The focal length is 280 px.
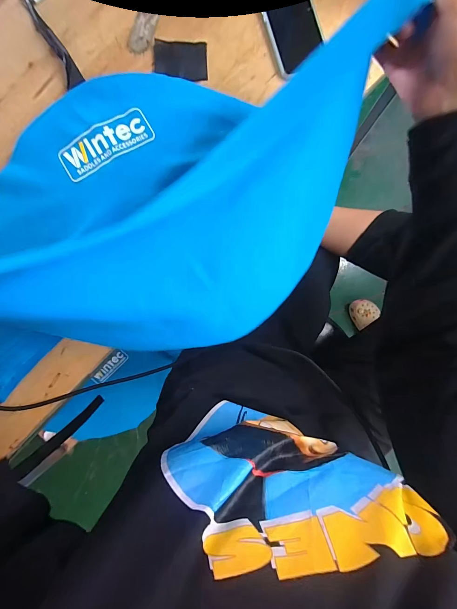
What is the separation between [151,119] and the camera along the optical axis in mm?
376

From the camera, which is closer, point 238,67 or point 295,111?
point 295,111

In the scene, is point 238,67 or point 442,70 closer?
point 442,70

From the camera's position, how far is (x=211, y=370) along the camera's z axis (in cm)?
38.2

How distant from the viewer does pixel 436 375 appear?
276 millimetres

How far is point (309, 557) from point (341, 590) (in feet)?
0.068

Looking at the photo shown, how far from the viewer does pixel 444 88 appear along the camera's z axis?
230 millimetres

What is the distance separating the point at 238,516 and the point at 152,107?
45.8 centimetres

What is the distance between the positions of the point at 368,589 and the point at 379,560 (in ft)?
0.059

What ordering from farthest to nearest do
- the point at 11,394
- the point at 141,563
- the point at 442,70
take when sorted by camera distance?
the point at 11,394
the point at 442,70
the point at 141,563

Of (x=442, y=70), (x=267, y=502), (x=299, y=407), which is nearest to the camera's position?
(x=267, y=502)

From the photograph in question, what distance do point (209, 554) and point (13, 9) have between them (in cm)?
70.2

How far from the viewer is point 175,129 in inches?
14.71

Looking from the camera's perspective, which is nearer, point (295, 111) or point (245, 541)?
point (245, 541)

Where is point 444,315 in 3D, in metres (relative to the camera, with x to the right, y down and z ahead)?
(0.210, 0.011, 0.277)

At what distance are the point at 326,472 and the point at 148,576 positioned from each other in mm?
138

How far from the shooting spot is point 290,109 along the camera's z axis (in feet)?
0.815

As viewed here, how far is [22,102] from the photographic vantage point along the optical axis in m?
0.421

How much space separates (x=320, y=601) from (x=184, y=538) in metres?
0.076

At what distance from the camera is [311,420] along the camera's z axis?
0.348m

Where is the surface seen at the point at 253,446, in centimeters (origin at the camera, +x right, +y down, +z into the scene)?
(2.0, 11.3, 22.6)

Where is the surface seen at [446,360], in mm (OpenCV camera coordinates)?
(211, 54, 273)

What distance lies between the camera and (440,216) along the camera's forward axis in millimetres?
267
